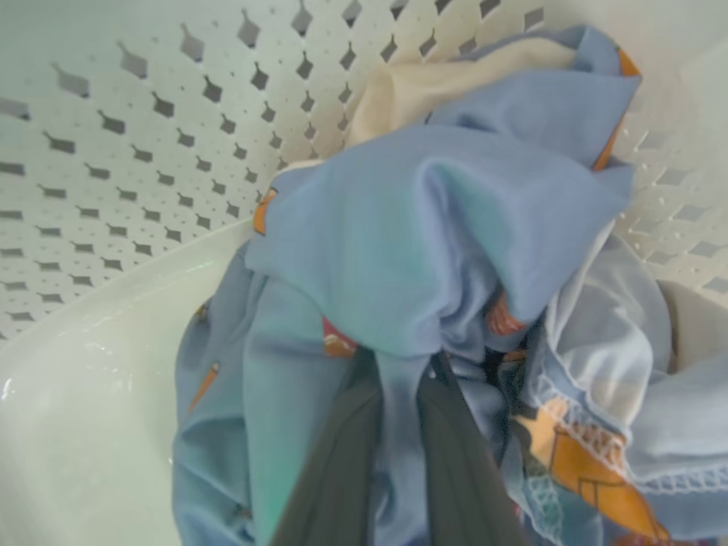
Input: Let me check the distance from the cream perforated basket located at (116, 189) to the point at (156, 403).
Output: 8.9 centimetres
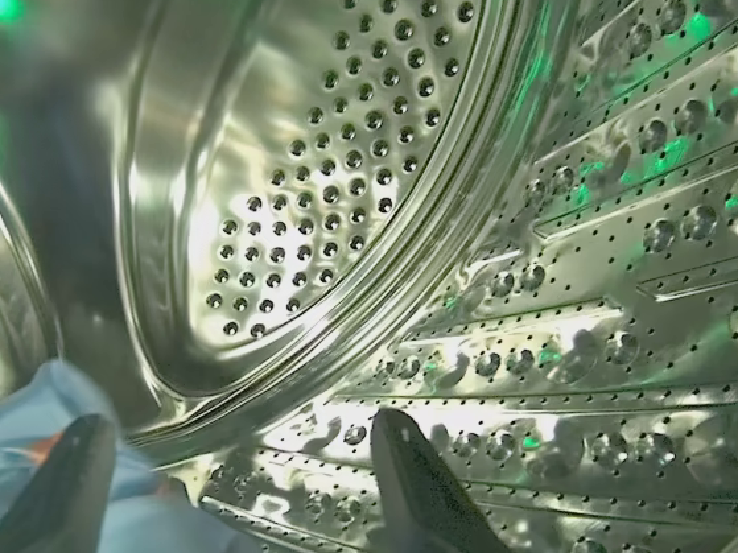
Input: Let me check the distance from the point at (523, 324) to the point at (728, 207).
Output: 9.9 centimetres
